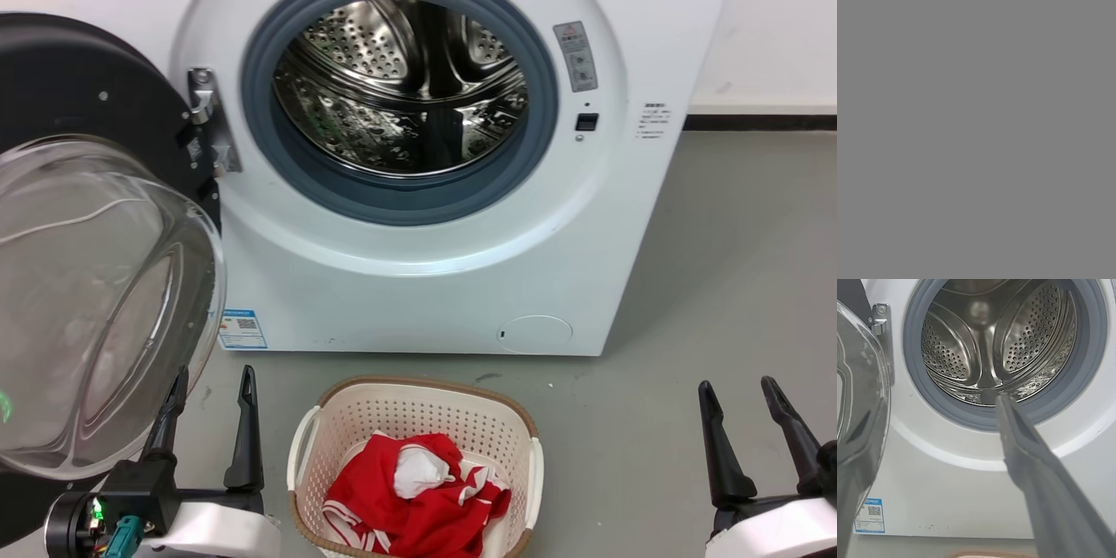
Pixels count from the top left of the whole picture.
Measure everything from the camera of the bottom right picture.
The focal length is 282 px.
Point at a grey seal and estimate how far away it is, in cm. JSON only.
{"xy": [1092, 305], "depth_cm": 44.4}
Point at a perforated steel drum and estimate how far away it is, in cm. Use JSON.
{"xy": [994, 333], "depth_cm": 84.9}
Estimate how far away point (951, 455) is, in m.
0.563
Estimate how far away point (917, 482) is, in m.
0.577
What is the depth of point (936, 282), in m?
0.437
